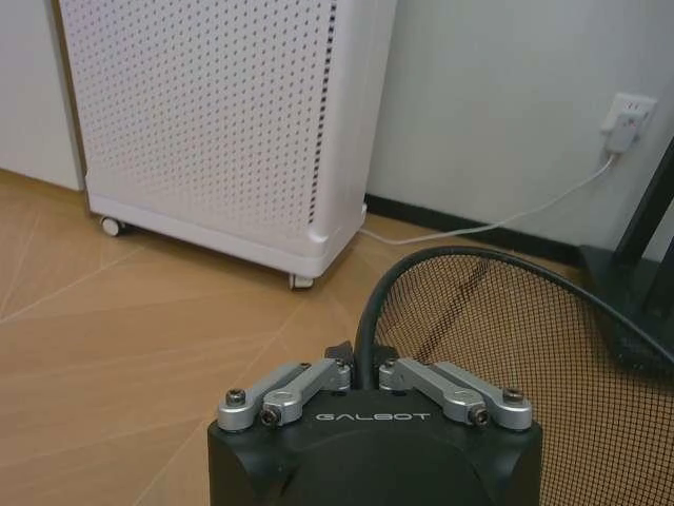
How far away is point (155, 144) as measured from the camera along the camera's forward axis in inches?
30.67

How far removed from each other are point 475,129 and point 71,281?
0.984 metres

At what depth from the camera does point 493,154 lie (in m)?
1.075

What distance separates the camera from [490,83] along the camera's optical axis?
1009 millimetres

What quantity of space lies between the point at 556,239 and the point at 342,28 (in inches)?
32.36

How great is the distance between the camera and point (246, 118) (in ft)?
2.273

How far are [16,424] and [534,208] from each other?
114.2 centimetres

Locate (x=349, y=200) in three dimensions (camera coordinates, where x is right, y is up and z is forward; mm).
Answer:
(20, 117, 854)

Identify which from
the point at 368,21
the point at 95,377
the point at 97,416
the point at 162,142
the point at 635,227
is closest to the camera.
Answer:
the point at 97,416

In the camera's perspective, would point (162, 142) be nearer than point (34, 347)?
No

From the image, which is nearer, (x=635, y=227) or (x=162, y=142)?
(x=162, y=142)

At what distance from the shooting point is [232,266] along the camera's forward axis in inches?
35.28

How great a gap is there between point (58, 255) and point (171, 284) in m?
0.258

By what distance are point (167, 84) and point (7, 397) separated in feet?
1.761

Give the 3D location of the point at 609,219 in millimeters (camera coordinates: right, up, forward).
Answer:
(684, 96, 1038)

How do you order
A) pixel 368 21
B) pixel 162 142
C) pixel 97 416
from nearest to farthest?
pixel 97 416 < pixel 368 21 < pixel 162 142

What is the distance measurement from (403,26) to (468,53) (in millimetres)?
173

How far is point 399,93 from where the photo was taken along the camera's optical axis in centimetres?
109.6

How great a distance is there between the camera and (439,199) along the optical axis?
3.861 feet

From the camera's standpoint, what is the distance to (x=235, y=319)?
74.3cm

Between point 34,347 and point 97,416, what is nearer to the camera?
point 97,416

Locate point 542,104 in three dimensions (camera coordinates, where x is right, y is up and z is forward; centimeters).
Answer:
(49.1, 36.8, 98.8)

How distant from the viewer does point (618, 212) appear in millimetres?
1023
